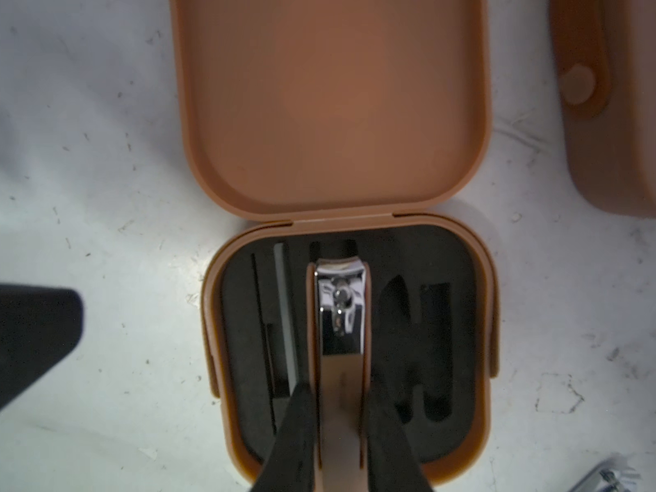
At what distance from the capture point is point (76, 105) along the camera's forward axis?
0.11 m

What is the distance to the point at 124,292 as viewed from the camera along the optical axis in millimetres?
124

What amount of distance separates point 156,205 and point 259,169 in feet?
0.16

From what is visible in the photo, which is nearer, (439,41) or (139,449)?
(439,41)

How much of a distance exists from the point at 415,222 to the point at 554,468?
143 mm

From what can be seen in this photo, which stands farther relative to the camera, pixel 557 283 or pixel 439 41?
pixel 557 283

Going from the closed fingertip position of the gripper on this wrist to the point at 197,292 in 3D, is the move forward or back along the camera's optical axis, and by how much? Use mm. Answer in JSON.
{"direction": "forward", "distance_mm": 27}

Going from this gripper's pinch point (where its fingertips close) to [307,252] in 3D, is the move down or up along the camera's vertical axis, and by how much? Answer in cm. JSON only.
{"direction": "up", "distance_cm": 4.7}

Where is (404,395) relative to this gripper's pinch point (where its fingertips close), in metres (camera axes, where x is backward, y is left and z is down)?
(-0.020, -0.028, 0.010)

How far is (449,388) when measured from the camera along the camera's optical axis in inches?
4.52

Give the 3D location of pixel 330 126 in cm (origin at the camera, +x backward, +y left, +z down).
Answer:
(-10.0, -0.1, -4.0)

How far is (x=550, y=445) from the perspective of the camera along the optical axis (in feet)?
0.44

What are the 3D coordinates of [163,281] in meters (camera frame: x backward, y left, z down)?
(-0.122, 0.071, 0.014)

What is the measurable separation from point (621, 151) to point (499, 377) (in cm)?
9.7

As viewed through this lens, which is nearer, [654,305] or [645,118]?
[645,118]

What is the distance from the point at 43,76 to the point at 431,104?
14.8 centimetres

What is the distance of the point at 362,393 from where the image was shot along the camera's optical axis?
0.278 feet

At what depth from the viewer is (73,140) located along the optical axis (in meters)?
0.11

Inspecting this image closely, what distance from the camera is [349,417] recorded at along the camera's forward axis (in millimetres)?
85

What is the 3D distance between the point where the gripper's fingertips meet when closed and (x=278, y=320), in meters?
0.03

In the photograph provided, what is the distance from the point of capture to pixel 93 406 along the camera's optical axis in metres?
0.13

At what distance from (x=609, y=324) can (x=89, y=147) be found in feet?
0.77

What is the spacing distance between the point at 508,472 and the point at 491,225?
0.387 ft

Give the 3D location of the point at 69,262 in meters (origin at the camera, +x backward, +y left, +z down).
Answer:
(-0.122, 0.110, 0.006)

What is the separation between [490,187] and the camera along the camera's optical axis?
0.11 metres
